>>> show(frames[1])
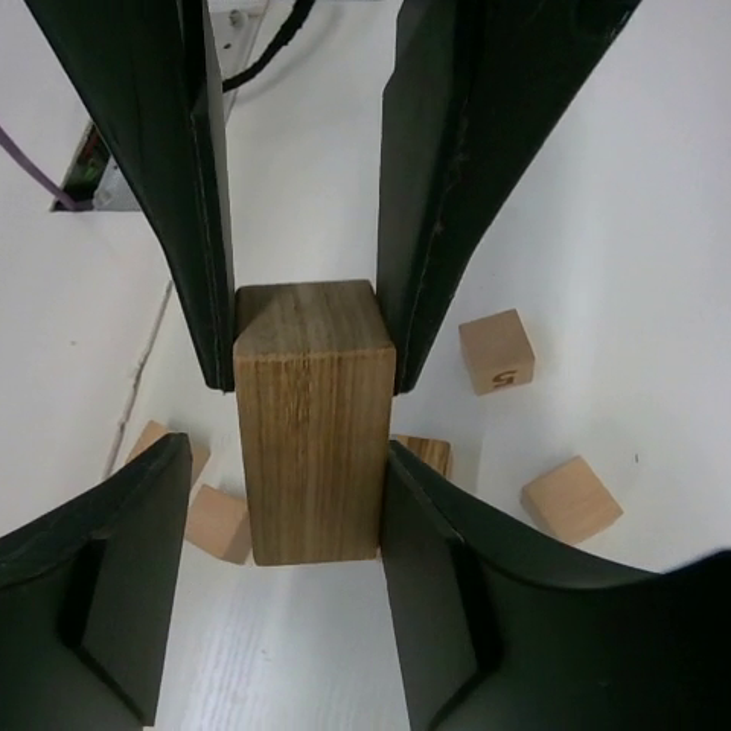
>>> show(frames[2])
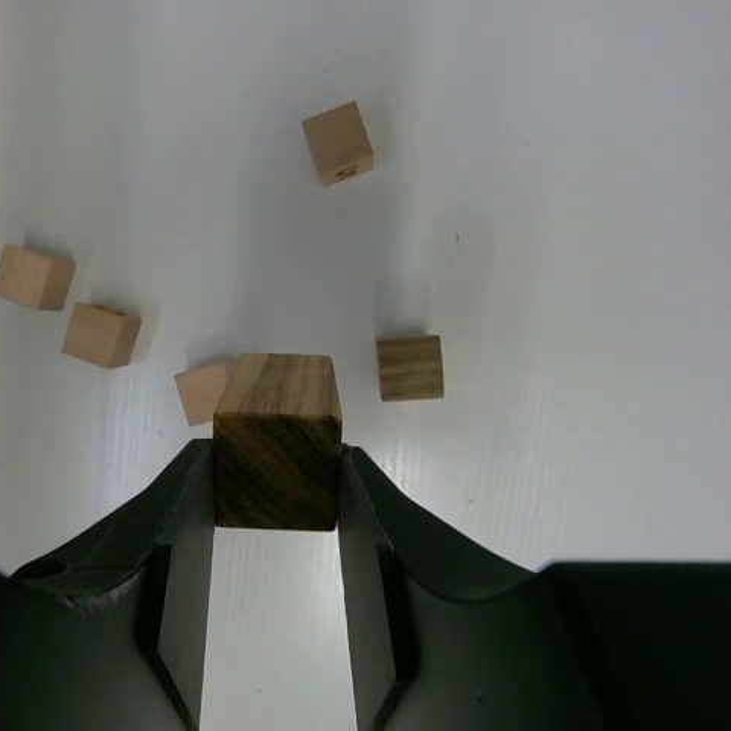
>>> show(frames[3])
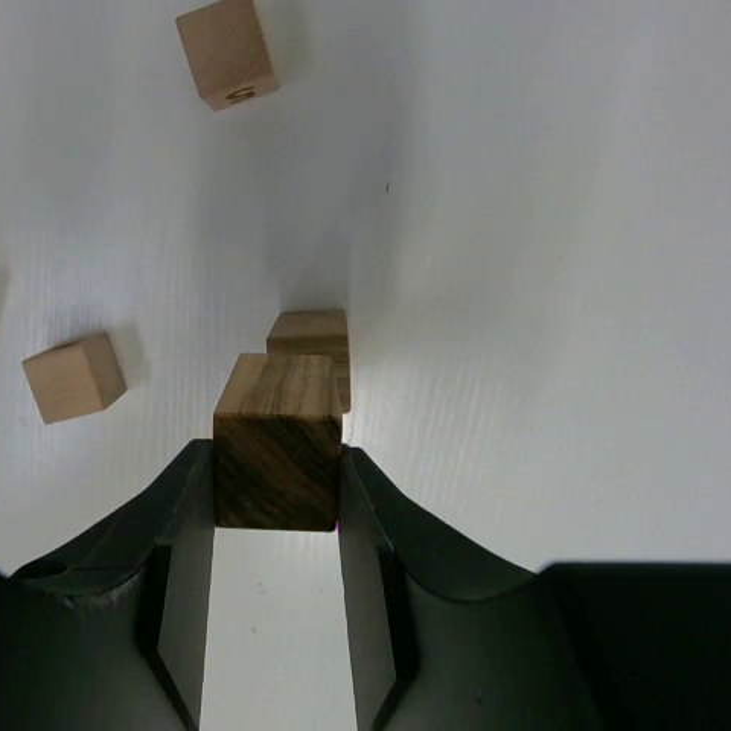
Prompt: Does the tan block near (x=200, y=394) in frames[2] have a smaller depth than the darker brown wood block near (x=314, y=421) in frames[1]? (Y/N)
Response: N

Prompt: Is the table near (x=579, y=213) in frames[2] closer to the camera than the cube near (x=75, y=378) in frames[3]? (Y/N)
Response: N

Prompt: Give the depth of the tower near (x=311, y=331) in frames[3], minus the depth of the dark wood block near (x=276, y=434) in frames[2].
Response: 0.088 metres

